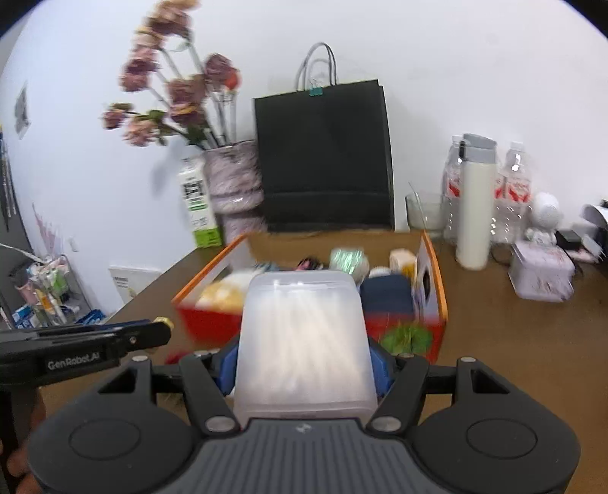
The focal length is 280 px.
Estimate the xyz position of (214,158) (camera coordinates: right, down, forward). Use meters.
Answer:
(-0.187, -0.238, 0.530)

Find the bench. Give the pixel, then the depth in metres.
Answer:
(532, 361), 0.248 metres

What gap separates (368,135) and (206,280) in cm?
35.1

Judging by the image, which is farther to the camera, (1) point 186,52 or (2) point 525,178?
(1) point 186,52

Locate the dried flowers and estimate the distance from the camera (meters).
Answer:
(171, 95), 0.391 meters

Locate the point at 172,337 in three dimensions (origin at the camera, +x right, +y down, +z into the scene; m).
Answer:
(-0.200, 0.096, 0.387)

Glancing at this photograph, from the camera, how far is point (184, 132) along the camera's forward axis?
1.706 feet

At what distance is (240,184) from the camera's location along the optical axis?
557 millimetres

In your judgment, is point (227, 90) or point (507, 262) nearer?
point (227, 90)

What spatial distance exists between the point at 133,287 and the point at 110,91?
836 mm

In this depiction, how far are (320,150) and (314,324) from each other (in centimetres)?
43.4

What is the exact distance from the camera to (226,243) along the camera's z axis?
2.193ft

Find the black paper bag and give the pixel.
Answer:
(323, 159)

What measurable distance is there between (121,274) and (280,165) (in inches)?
39.37

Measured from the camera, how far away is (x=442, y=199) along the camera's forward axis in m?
0.489

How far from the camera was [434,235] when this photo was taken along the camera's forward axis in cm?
48.4

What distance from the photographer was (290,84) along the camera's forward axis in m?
0.514

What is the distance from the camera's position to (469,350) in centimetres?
29.1

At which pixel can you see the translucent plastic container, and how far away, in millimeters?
[304, 334], 113 millimeters

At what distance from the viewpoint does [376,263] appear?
46.9 centimetres

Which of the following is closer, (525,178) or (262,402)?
(262,402)
